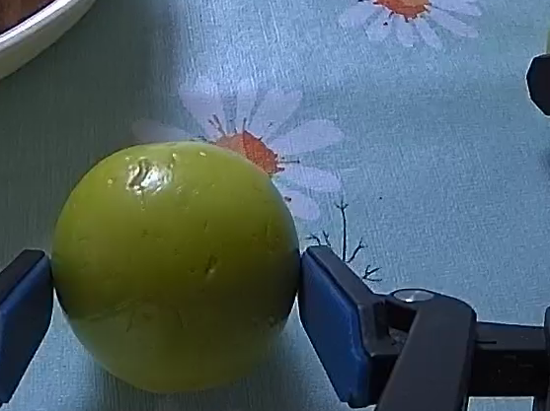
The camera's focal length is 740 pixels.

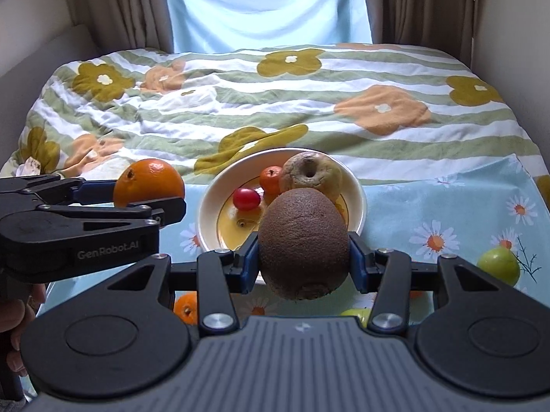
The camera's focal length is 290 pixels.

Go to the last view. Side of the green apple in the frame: right.
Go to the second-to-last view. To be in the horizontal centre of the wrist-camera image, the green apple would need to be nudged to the right.
